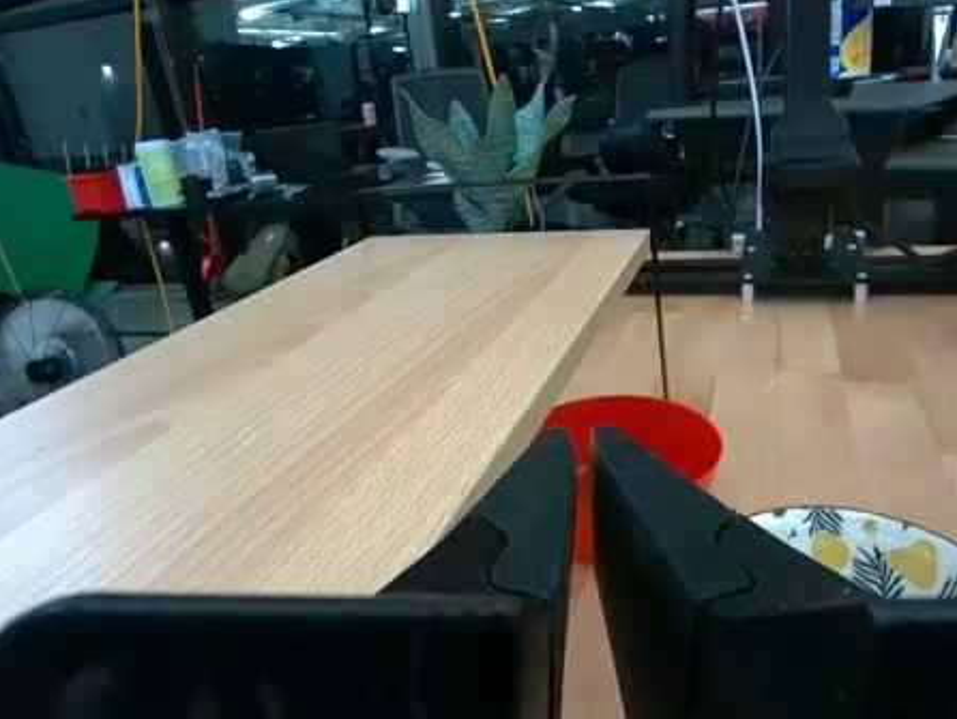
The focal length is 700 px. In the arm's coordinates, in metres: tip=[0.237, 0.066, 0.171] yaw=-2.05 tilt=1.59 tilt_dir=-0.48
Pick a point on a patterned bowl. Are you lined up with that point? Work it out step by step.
Patterned bowl: at (887, 554)
Going straight down, the gripper lands at: (596, 664)
Offset right in the picture ≈ 0.133 m
Offset up in the picture ≈ 0.151 m
Picture right, in the arm's axes = (cos(yaw), sin(yaw)) = (cos(-2.05), sin(-2.05)) = (-0.461, -0.887)
Picture up, in the arm's axes = (-sin(yaw), cos(yaw)) = (0.887, -0.461)
Move = offset right × picture right + offset up × picture up = 0.133 × (-0.461, -0.887) + 0.151 × (0.887, -0.461) = (0.073, -0.188) m
Goal = tip + move = (0.237, 0.066) + (0.073, -0.188) = (0.310, -0.122) m
Distance to move = √(0.073² + (-0.188)²) = 0.202 m
Lined up (within 0.02 m)? 0.202 ≥ 0.02, so no
